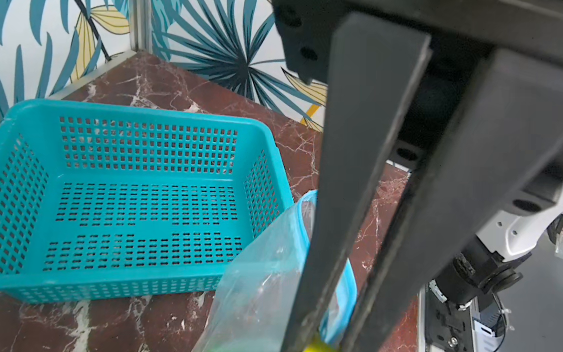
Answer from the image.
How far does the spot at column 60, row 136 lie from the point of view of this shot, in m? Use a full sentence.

Relative to the camera, the spot at column 60, row 136 sits at a depth of 0.481 meters.

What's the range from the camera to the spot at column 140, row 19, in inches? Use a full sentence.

Relative to the camera, the spot at column 140, row 19 sits at a depth of 31.3 inches.

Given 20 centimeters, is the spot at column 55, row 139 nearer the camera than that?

No.

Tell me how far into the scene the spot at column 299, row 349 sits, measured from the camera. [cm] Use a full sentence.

The camera is separated from the spot at column 299, row 349 by 7.9 centimeters.

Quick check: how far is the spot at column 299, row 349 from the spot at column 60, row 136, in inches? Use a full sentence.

Between the spot at column 299, row 349 and the spot at column 60, row 136, the distance is 20.6 inches.

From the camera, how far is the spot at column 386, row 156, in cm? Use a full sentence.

Along the camera's viewing axis, the spot at column 386, row 156 is 7.4 centimeters out.

